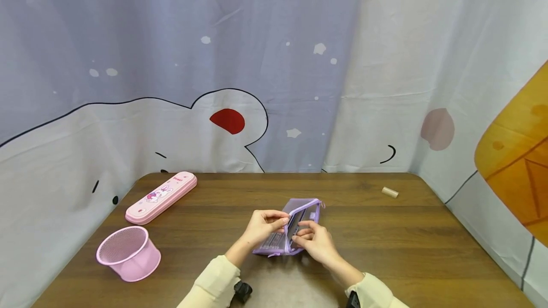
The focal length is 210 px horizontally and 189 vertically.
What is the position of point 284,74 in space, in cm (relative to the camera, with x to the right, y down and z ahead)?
(2.1, -23.7, 56.0)

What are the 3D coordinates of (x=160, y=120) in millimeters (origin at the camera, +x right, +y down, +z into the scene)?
(-360, -119, 645)

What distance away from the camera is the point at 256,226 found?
442 mm

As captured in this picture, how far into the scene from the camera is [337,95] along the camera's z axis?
599 millimetres

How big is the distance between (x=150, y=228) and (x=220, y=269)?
312mm

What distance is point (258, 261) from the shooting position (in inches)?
19.42

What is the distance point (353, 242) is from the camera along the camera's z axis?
0.540 m

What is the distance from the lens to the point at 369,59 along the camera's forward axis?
543 millimetres

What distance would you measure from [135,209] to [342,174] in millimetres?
675

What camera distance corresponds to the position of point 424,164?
0.749 m

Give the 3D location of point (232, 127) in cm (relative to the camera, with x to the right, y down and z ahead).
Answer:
(-14.1, -9.5, 66.5)

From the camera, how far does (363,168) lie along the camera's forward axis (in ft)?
2.519

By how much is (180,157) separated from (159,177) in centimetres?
12.4

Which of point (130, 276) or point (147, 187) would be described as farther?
point (147, 187)

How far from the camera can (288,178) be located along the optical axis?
30.50 inches

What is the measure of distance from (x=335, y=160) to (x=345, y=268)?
0.434 meters

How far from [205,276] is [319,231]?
24.0cm

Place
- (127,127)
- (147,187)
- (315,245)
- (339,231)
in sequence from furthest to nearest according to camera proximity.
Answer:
(147,187) → (127,127) → (339,231) → (315,245)

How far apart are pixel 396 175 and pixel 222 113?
654 mm

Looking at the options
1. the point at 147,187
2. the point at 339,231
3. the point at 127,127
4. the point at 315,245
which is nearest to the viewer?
the point at 315,245

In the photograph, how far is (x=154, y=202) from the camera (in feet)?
1.983

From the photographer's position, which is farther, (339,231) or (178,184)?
(178,184)

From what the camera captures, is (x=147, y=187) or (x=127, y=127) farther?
(x=147, y=187)
